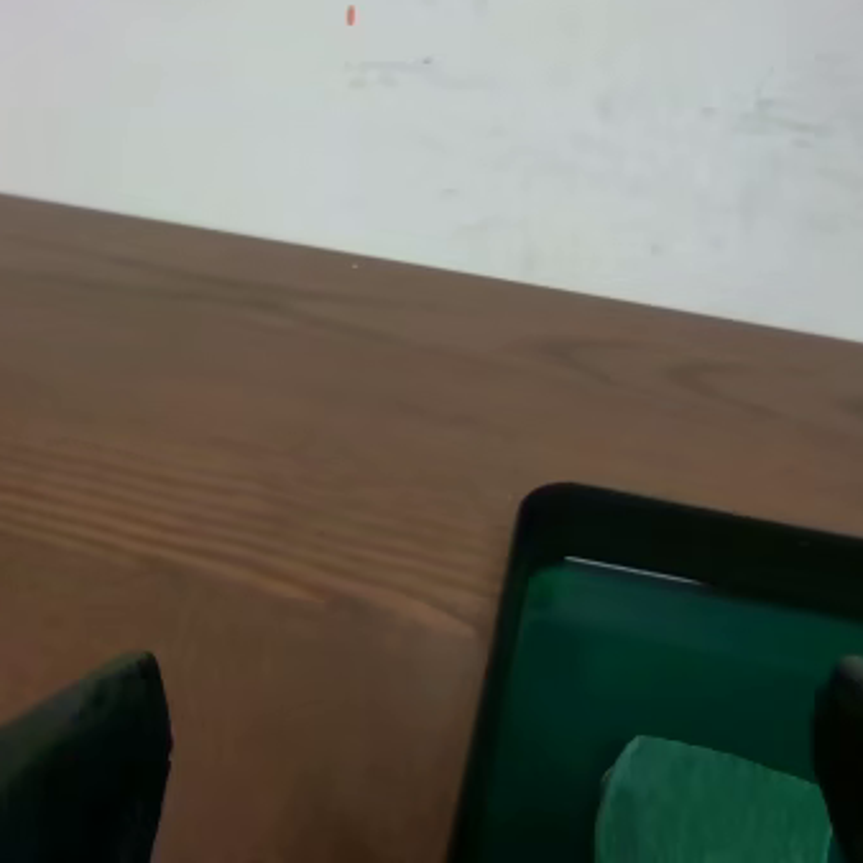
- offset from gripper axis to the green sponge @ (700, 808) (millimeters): right: 60 and down: 133
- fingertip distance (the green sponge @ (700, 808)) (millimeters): 171
